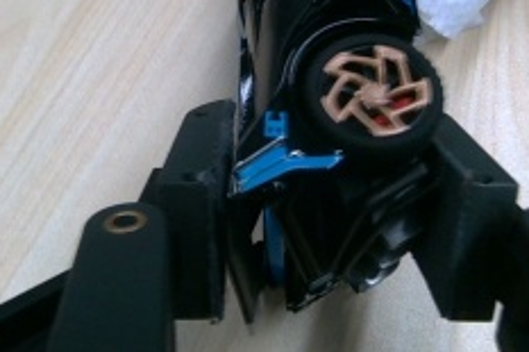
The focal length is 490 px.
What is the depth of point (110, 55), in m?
0.162
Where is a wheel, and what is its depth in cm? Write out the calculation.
Position in the image: (371, 96)
Endpoints: (303, 99), (441, 99)
Apparent span = 441 - 303 = 138 px
Real span ~ 2.1 cm
Distance from the camera = focal length * real span / apparent span = 490 * 2.1 / 138 = 7.5 cm
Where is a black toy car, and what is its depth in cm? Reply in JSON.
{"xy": [341, 98], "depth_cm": 7.2}
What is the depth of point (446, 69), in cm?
15.8
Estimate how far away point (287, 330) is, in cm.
11.9
